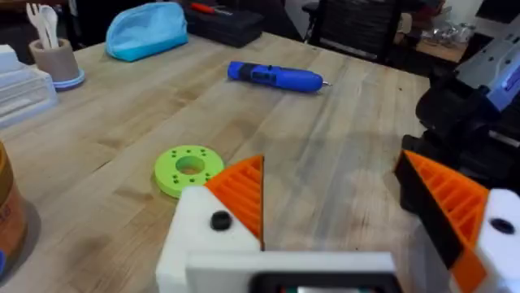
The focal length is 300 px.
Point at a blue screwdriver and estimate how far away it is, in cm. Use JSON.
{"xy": [288, 78], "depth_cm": 61.6}
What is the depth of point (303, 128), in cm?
53.3
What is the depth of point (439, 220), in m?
0.126
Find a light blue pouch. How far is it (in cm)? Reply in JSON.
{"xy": [147, 29], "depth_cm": 66.4}
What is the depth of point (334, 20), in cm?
166.0
